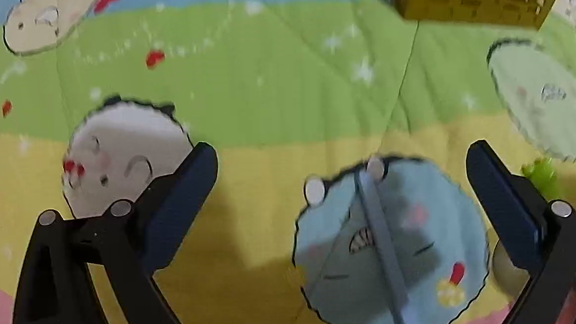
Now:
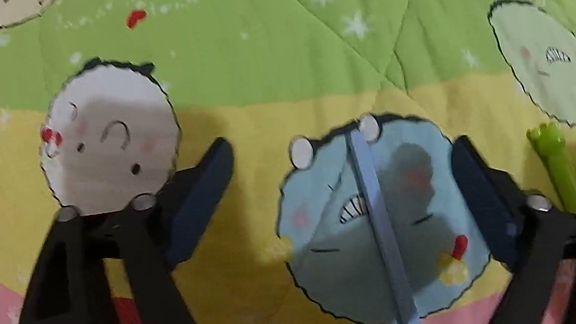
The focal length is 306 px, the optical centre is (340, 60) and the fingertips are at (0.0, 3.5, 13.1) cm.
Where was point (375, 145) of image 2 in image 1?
[381, 183]
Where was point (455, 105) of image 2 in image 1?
[454, 146]
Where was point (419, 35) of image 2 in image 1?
[422, 80]
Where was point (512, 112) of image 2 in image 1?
[508, 150]
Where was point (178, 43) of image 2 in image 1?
[197, 85]
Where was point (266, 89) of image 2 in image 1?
[281, 131]
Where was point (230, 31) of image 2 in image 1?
[246, 76]
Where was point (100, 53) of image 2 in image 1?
[120, 90]
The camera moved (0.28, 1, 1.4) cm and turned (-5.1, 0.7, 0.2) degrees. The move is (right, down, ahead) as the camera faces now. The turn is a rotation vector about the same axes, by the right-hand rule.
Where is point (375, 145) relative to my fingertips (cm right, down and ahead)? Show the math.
Match in image 1: (381, 183)
Lens distortion: small
Without the rotation = (381, 183) rotated by (5.1, -0.7, -0.2) degrees = (376, 152)
Shift in y = 152 − 145 = 7 px, too small to triangulate
Depth ≈ 13.3 cm
Right of the camera = (x − centre x) × depth / focal length = (375 − 340) × 13.3 / 306 = 1.5 cm
Down from the camera = (y − centre y) × depth / focal length = (145 − 60) × 13.3 / 306 = 3.7 cm
Offset = (right, down, depth) − fingertips = (1.5, 3.7, 13.3) − (0.0, 3.5, 13.1) = (1.5, 0.2, 0.2) cm
If I closed now, would that point be between the fingertips? yes
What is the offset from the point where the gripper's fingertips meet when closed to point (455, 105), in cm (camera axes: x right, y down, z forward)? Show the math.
Match in image 1: (454, 146)
Lens distortion: too large to triangulate
Depth ≈ 14.9 cm
Right of the camera ≈ 6.0 cm
Down from the camera ≈ 2.3 cm
Offset = (right, down, depth) − fingertips = (6.0, 2.3, 14.9) − (0.0, 3.5, 13.1) = (6.0, -1.2, 1.8) cm
If I closed now, would that point be between the fingertips? no
